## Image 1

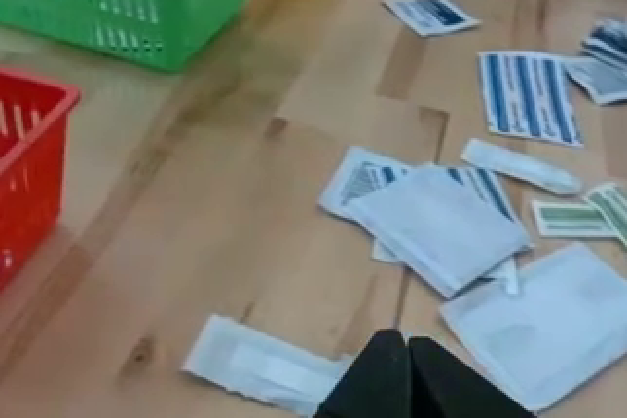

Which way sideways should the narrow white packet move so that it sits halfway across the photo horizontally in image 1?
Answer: left
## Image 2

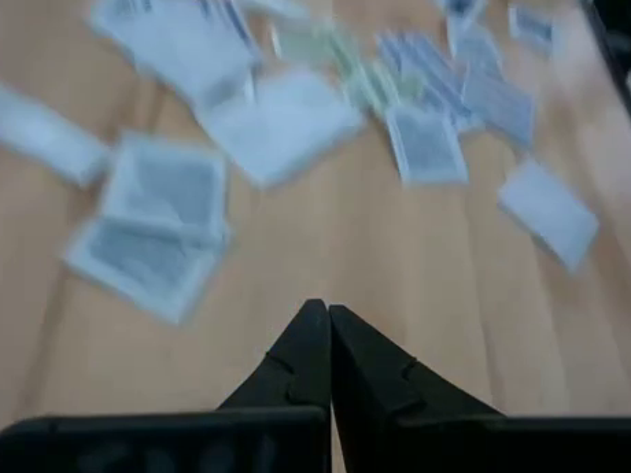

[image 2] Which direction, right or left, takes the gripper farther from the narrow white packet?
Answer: right
